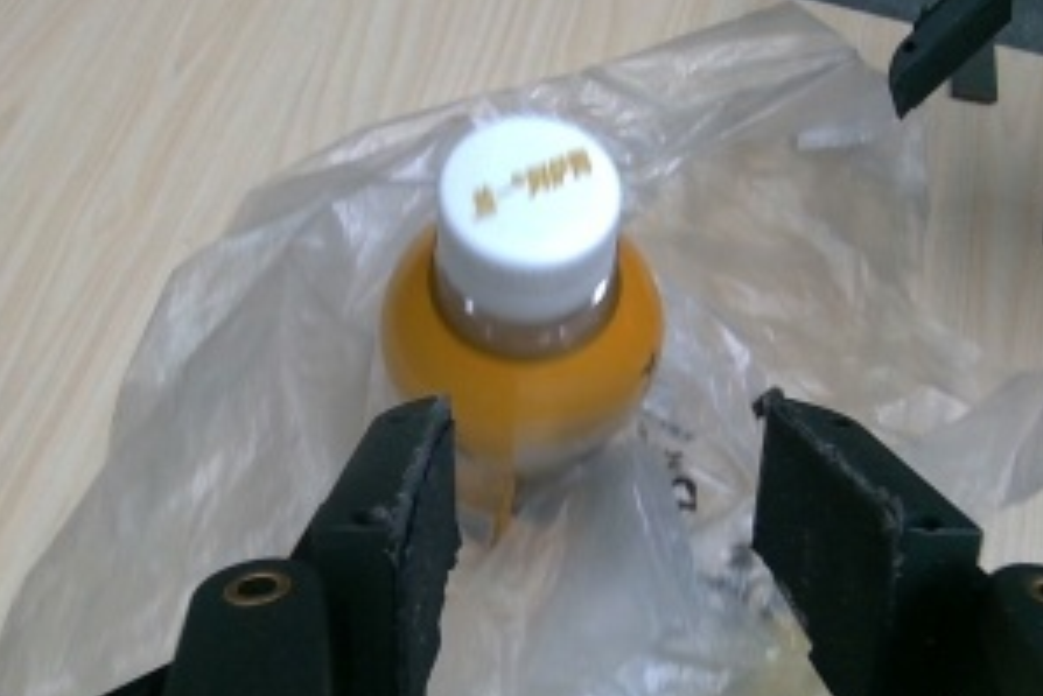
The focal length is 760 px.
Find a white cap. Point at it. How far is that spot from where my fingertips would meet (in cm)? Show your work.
Where the fingertips would meet: pixel (607, 460), depth ≈ 11.4 cm
White cap: pixel (530, 176), depth ≈ 12.0 cm
Forward = object depth - fingertip depth = 12.0 - 11.4 = 0.6 cm
Right of the fingertips ≈ -1.2 cm
Down from the fingertips ≈ -4.4 cm
Distance = √(forward² + right² + down²) = √(0.6² + (-1.2)² + (-4.4)²) = 4.6 cm
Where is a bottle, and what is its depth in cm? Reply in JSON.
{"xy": [523, 299], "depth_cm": 12.3}
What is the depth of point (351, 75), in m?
0.334
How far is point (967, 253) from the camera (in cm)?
31.6
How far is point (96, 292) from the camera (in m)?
0.292
